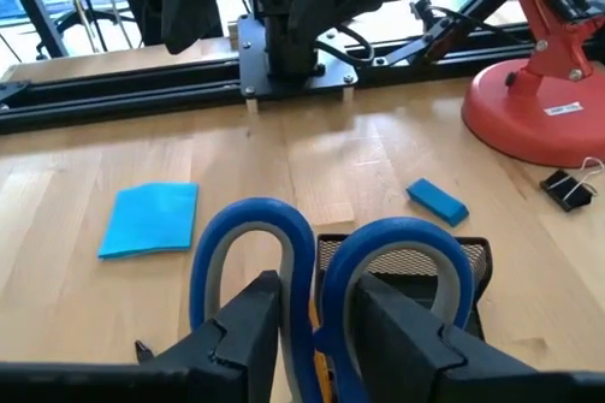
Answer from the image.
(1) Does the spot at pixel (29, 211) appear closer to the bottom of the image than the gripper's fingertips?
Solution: no
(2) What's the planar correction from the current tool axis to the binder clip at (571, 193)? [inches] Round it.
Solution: 9 inches to the right, 1 inch down
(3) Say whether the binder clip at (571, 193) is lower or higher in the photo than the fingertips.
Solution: higher
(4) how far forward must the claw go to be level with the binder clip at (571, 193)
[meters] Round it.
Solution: approximately 0.20 meters
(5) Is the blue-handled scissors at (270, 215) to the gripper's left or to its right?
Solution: left
